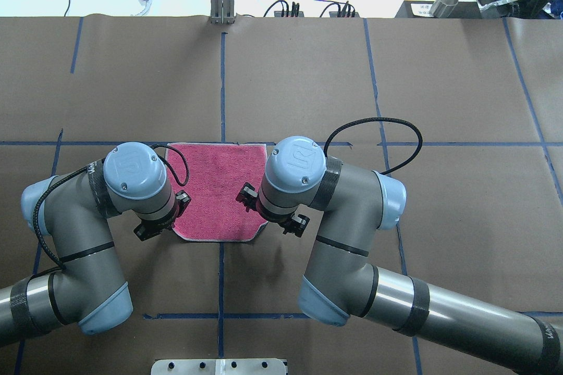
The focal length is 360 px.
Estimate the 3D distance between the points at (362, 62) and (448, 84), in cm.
23.3
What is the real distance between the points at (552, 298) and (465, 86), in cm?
54.1
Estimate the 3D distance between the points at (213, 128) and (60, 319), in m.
0.57
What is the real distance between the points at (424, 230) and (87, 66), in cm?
93.2
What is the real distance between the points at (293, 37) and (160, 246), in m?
0.68
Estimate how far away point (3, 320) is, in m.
0.46
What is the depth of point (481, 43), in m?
1.02
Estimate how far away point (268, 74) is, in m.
0.97
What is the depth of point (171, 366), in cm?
70.8
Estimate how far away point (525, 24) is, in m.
1.03
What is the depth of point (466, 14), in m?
1.08
